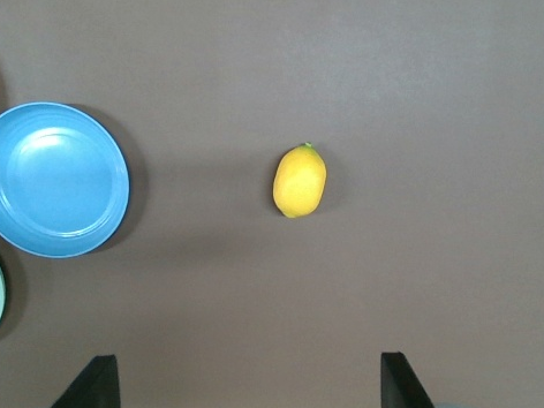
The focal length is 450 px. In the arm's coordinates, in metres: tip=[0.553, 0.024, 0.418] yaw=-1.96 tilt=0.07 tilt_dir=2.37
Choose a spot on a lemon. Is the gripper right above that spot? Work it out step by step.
Lemon: at (299, 183)
Where the gripper would land: (277, 188)
Gap right in the image ≈ 0.026 m
Gap up in the image ≈ 0.007 m
Image right, in the arm's axes = (cos(yaw), sin(yaw)) = (cos(-1.96), sin(-1.96)) = (-0.379, -0.925)
Image up, in the arm's axes = (-sin(yaw), cos(yaw)) = (0.925, -0.379)
Move = gap right * image right + gap up * image up = 0.026 * (-0.379, -0.925) + 0.007 * (0.925, -0.379) = (-0.003, -0.027) m
Target = tip + move = (0.553, 0.024) + (-0.003, -0.027) = (0.550, -0.003) m
Length of the move = sqrt((-0.003)^2 + (-0.027)^2) = 0.027 m
Lined up (within 0.02 m)? 0.027 >= 0.02, so no
